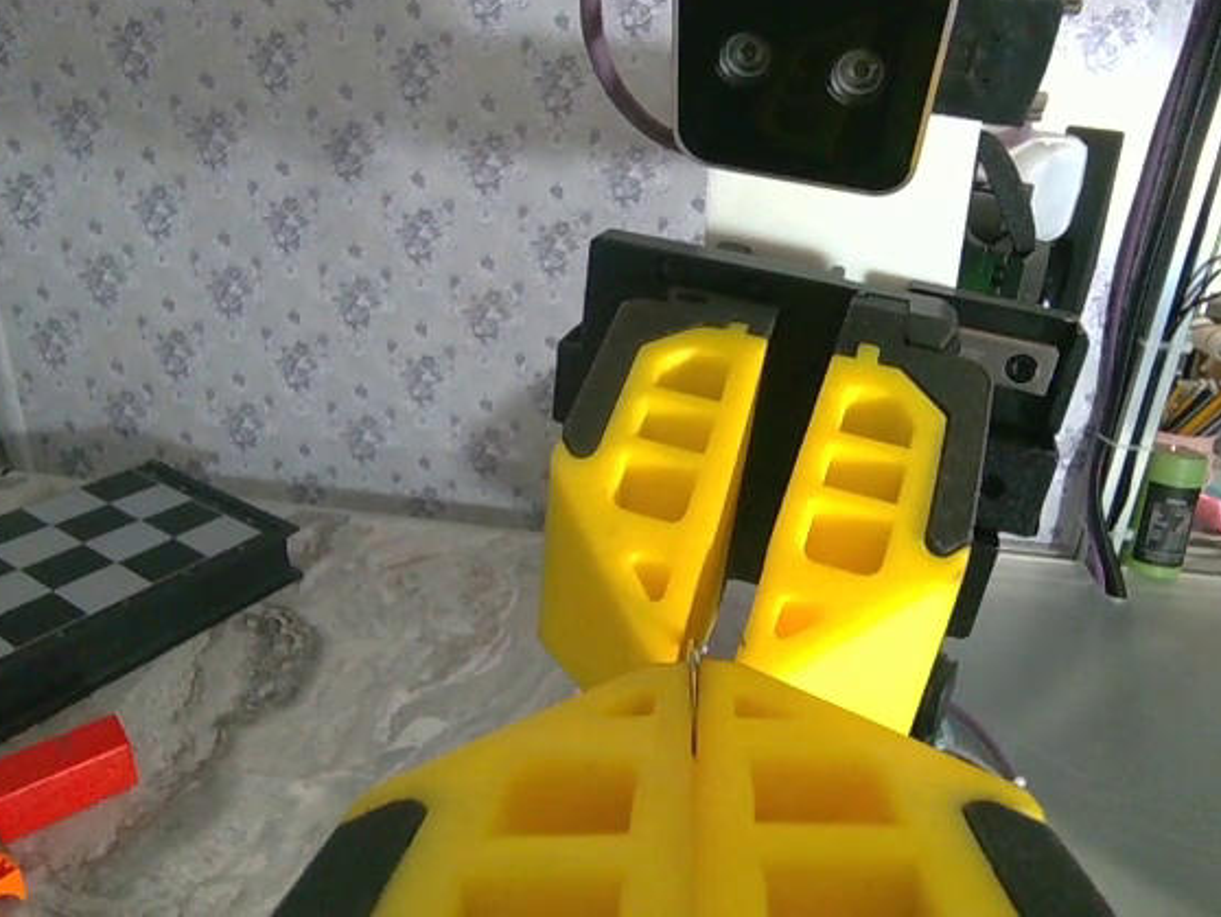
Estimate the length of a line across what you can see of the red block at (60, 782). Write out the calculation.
True size ≈ 4.0 cm
Edges: (43, 740), (73, 813)
Size in pixels = √((73 - 43)² + (813 - 740)²) = 79 px
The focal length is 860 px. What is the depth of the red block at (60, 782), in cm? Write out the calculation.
Distance from the camera = focal length × true size / size in pixels = 860 × 4.0 / 79 = 43.5 cm
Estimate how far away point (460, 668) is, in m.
0.563
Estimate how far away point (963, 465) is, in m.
0.125
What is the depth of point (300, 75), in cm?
68.3
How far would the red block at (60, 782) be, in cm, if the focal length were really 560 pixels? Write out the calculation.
Distance from the camera = focal length × true size / size in pixels = 560 × 4.0 / 79 = 28.4 cm
